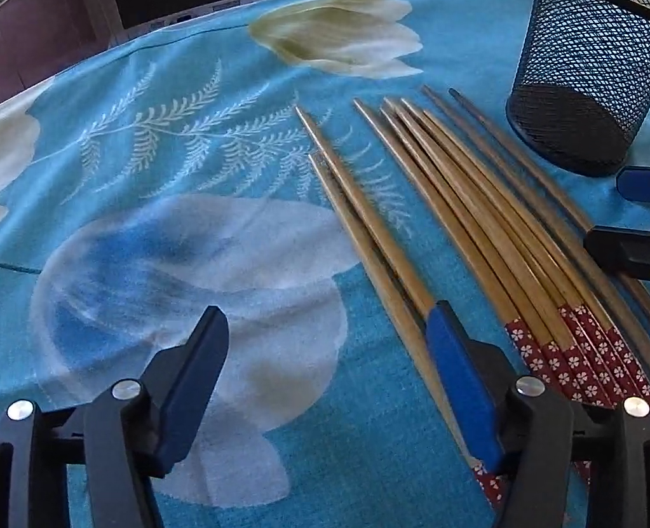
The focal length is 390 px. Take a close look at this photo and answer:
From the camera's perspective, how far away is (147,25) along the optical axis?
182.4cm

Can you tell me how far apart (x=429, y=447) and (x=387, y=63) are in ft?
0.717

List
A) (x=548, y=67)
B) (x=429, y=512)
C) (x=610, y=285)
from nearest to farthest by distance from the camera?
(x=429, y=512)
(x=610, y=285)
(x=548, y=67)

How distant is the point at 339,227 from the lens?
6.18 inches

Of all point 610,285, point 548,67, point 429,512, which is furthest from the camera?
point 548,67

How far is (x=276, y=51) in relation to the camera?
22.9 centimetres

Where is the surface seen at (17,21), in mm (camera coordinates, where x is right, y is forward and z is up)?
(-881, 678, 639)

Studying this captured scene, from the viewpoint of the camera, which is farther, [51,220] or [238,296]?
[51,220]

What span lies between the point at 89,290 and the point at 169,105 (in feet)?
0.394

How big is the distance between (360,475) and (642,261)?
0.402ft

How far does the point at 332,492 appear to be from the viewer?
0.104 metres

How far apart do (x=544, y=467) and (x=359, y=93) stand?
206mm

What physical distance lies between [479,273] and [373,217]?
4.9 centimetres

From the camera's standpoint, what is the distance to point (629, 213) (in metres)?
0.152

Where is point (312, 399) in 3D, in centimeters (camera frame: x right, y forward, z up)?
(-0.4, 12.1, -4.4)

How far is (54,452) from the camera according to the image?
63 mm

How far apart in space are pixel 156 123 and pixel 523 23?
303 mm

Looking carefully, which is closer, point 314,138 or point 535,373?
point 535,373

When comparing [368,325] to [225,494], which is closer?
[225,494]

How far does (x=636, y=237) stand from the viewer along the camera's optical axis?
116mm

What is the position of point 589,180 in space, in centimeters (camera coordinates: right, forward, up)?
(13.7, 16.5, 3.8)

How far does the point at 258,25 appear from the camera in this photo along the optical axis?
0.790 ft

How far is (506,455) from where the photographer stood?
2.43 inches
